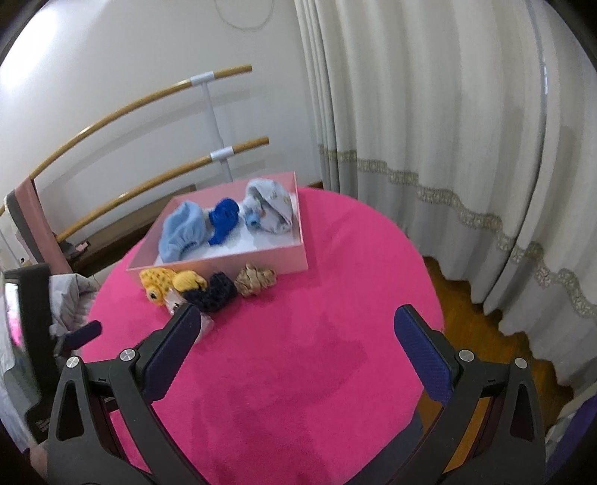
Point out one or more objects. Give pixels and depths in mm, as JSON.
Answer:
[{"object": "navy scrunchie", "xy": [215, 295], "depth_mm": 261}, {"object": "light blue cap", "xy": [183, 231], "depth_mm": 349}, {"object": "pink box", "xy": [261, 261], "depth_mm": 285}, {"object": "tan scrunchie", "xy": [258, 282], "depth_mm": 269}, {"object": "yellow crochet fish", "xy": [161, 285], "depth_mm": 265}, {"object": "round pink table", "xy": [299, 373], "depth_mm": 195}]

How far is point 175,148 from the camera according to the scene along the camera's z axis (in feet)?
4.305

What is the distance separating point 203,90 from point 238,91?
1.243 feet

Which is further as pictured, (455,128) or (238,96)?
(238,96)

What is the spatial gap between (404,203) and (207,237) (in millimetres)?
1119

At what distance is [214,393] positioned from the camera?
0.185 meters

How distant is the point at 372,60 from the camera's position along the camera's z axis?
2.796ft

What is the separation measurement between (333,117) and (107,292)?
4.695 ft

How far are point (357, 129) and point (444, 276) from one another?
938 mm

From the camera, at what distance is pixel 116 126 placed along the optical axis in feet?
3.327

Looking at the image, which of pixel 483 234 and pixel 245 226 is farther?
pixel 483 234

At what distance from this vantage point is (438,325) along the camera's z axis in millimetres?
202

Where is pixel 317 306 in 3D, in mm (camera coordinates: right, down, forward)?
(24, 74, 255)

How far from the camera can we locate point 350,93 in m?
1.130

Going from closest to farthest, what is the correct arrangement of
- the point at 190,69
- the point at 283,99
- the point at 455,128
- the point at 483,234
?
the point at 455,128, the point at 483,234, the point at 190,69, the point at 283,99

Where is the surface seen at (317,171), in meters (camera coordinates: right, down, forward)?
(0.184, -0.608, 1.935)

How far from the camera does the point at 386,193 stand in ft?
4.105

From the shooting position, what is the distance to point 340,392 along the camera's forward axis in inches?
6.84
